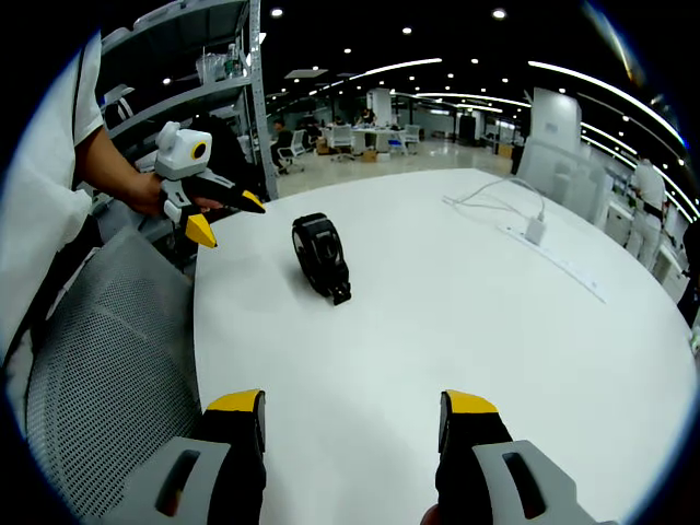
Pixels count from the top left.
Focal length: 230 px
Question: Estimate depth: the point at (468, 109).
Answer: Roughly 4209mm from the viewpoint.

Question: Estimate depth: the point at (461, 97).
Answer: Roughly 4114mm from the viewpoint.

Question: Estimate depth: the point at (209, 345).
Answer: Roughly 233mm from the viewpoint.

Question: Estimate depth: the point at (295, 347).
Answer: Roughly 225mm from the viewpoint.

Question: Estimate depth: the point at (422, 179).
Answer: Roughly 678mm from the viewpoint.

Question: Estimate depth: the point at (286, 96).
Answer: Roughly 4287mm from the viewpoint.

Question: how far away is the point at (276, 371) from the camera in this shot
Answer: Maybe 202mm.

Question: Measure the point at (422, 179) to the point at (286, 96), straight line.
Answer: About 5834mm apart.

